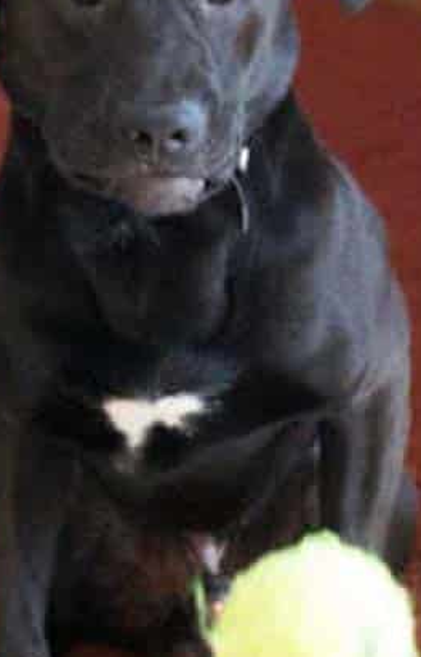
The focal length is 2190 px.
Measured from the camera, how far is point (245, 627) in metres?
1.42

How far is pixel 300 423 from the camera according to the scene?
5.30ft

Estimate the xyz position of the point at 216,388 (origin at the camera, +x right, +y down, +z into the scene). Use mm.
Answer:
(5, 42, 1547)

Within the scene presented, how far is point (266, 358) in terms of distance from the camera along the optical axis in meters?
1.54

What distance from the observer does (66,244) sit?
1.54m

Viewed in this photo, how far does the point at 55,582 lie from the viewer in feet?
5.85

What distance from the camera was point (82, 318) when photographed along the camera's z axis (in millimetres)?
1538

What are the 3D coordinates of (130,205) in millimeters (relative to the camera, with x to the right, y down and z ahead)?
(-54, -82, 1477)

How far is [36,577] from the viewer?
164 centimetres

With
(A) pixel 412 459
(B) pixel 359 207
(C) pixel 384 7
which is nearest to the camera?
(B) pixel 359 207

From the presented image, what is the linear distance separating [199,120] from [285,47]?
15 cm

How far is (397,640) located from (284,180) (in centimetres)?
35

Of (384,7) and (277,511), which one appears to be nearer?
(277,511)

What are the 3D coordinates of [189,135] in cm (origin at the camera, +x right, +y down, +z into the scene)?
(-1, -12, 139)

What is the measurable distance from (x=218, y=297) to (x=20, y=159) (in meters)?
0.17

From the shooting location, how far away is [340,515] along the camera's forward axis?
1.61 metres

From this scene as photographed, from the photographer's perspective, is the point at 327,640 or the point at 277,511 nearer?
the point at 327,640

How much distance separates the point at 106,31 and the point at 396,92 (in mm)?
2132

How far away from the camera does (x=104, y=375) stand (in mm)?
1538

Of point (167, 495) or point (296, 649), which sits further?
point (167, 495)

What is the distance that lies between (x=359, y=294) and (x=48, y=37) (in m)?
0.30

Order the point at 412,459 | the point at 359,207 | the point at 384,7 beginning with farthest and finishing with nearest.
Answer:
the point at 384,7, the point at 412,459, the point at 359,207

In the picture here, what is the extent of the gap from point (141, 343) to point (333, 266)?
0.50 feet
